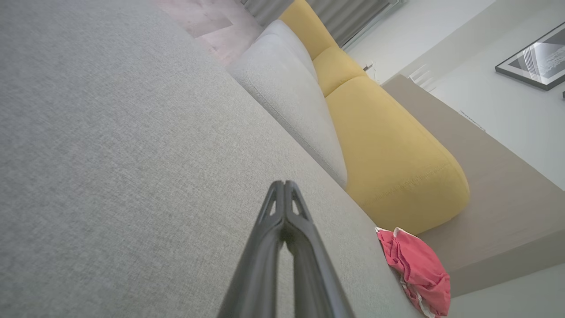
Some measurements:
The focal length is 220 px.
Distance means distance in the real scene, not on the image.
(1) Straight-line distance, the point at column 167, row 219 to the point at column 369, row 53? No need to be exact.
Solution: 278 centimeters
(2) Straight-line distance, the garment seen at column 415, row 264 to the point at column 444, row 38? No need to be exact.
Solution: 188 centimeters
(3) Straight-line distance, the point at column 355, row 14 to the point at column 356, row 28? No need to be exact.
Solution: 19 centimeters
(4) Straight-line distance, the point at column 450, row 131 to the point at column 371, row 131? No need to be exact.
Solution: 46 centimeters
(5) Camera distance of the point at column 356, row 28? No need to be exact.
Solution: 318 centimeters
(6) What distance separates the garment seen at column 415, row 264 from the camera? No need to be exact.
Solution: 47 centimeters
